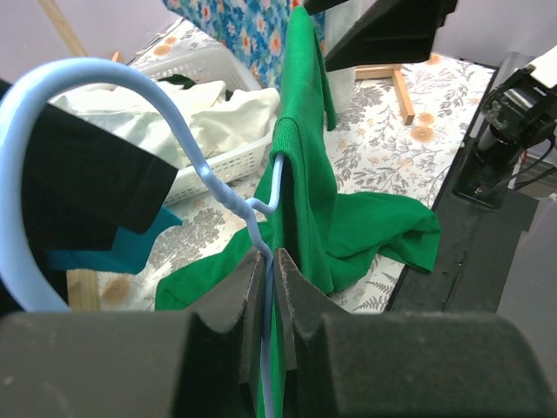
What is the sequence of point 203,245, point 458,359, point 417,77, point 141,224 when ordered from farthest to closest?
point 417,77
point 203,245
point 141,224
point 458,359

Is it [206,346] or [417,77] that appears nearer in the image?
[206,346]

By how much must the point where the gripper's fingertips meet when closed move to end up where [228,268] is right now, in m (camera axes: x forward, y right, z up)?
(0.332, -0.060, -0.061)

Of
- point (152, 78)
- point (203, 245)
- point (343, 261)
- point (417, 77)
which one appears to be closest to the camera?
point (343, 261)

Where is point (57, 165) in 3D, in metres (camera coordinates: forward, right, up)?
(0.235, -0.149, 0.033)

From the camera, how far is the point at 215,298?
0.087 m

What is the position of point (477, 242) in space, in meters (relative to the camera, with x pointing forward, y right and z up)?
(0.489, 0.297, -0.044)

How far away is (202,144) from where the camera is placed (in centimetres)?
51.5

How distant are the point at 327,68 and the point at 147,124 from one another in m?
0.262

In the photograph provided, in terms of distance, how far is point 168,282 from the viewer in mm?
481

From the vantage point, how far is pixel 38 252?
0.356 m

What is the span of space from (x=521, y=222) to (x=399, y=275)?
207 millimetres

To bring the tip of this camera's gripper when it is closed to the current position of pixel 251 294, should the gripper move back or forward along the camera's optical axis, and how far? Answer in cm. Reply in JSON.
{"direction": "back", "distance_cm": 5.0}

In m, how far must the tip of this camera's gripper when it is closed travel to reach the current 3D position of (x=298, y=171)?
0.040

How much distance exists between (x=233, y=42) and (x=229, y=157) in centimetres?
23.6

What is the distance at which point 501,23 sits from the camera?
66.2cm

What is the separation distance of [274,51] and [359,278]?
33.3 cm

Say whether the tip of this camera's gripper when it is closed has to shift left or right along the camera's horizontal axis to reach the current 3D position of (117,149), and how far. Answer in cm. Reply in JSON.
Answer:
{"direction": "left", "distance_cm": 11.2}

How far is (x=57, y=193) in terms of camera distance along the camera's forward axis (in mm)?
269

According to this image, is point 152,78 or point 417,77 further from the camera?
point 417,77

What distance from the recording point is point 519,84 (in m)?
0.443

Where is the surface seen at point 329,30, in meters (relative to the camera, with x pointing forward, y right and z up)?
(0.426, 0.073, 0.228)

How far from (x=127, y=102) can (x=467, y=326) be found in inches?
18.70

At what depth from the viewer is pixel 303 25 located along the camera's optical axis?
0.206 meters

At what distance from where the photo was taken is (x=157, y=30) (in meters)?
0.845

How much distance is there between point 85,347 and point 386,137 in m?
0.630
